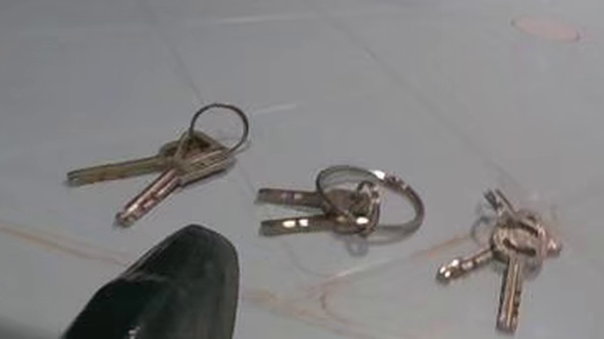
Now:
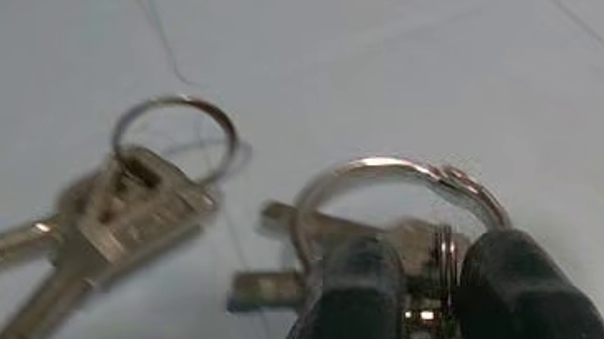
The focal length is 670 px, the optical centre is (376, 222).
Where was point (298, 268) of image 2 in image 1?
[277, 185]
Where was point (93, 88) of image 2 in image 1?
[163, 110]
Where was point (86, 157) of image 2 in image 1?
[166, 138]
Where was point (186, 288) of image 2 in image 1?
[223, 189]
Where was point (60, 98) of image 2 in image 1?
[146, 113]
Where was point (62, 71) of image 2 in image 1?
[144, 102]
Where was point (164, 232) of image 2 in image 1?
[213, 165]
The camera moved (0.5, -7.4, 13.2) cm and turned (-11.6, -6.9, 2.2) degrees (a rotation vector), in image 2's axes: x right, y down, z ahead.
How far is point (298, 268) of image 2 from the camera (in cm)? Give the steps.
Same point in image 1: (277, 185)
Lens distortion: small
Corrected for the turn = (277, 185) rotated by (11.6, 6.9, -2.2) degrees = (353, 49)
Disparity in y = 49 - 268 = -219 px
Pixels from centre = 49 - 222 = -173 px
Depth = (focal length * move down - pixels from centre * move ahead) / disparity = (670 * (-7.4) - (-173) * 13.2) / (-219) = (-4958 - (-2283.6)) / (-219) = -2674.4 / (-219) = 12.2 cm
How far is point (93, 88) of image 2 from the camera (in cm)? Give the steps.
Same point in image 1: (163, 110)
Lens distortion: small
Corrected for the turn = (163, 110) rotated by (11.6, 6.9, -2.2) degrees = (233, -23)
Disparity in x = 233 - 93 = 140 px
Pixels from centre = 233 - 376 = -143 px
Depth = (focal length * move right - pixels from centre * move ahead) / disparity = (670 * 0.5 - (-143) * 13.2) / 140 = (335 - (-1887.6)) / 140 = 2222.6 / 140 = 15.9 cm
